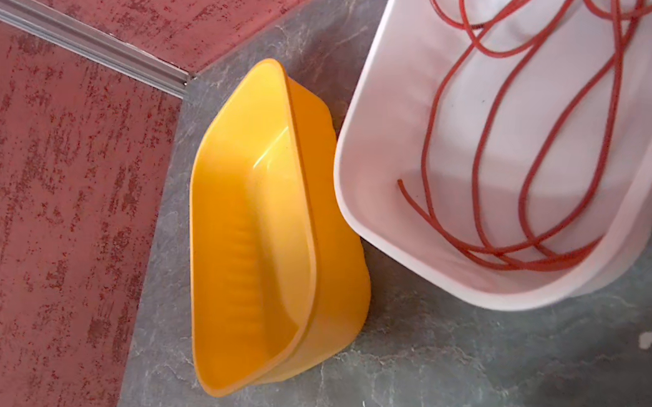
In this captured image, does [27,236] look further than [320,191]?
Yes

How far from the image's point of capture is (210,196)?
0.431 m

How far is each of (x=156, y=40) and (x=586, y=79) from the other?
25.30 inches

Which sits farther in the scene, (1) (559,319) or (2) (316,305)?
(2) (316,305)

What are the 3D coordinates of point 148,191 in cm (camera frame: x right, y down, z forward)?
(-31.1, -1.8, 74.8)

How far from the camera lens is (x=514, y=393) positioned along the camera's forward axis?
8.28 inches

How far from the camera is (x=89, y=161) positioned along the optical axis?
69.1 centimetres

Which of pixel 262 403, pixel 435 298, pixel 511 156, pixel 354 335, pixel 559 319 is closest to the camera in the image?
pixel 559 319

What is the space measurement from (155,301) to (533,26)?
1.874 ft

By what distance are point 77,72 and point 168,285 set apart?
0.362 metres

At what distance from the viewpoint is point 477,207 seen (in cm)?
24.5

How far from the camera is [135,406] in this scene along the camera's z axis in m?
0.585

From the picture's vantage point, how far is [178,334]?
0.532 m

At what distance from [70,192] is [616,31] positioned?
719 mm

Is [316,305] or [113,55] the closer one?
[316,305]

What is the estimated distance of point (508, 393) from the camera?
21.2cm

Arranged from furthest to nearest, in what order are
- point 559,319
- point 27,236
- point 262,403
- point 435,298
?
1. point 27,236
2. point 262,403
3. point 435,298
4. point 559,319

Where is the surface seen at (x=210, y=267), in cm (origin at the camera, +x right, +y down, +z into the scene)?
(-10.7, 5.6, 39.2)

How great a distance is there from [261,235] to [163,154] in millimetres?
424

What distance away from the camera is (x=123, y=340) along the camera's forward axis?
2.332 feet

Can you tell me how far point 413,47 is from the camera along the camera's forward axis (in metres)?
0.264

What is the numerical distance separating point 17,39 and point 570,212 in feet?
2.483

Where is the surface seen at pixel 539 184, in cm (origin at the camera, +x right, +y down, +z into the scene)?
(11.4, -0.9, 22.2)
